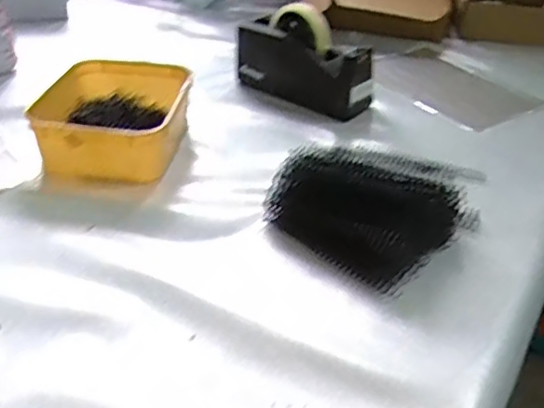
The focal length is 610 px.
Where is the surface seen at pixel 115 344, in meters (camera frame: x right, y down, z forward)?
(-0.124, 0.112, 0.493)

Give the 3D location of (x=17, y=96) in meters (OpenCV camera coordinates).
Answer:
(-0.366, -0.155, 0.893)

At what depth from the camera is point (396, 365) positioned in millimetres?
485

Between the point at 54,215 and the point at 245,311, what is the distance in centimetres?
24.2

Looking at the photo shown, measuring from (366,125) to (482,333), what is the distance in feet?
1.270

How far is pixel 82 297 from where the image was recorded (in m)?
0.534

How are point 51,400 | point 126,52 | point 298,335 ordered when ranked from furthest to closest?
point 126,52, point 298,335, point 51,400

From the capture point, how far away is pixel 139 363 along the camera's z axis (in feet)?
1.562

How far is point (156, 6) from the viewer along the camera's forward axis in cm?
128.0

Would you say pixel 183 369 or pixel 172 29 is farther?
pixel 172 29

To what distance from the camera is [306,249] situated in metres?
0.602

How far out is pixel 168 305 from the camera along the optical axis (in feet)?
1.736

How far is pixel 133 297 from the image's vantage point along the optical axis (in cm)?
53.1

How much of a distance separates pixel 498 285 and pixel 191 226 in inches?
12.35

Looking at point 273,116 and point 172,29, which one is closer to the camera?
point 273,116

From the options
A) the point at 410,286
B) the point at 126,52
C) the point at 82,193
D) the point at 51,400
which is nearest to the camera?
the point at 51,400

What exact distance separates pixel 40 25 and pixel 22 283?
725 mm

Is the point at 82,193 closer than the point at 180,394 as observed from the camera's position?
No

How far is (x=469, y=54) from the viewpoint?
1.096m

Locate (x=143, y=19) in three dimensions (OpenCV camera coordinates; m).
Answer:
(-0.249, -0.359, 1.198)

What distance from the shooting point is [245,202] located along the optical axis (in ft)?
2.165

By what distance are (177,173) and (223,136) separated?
0.139m

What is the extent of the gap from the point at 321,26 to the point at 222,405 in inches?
22.46
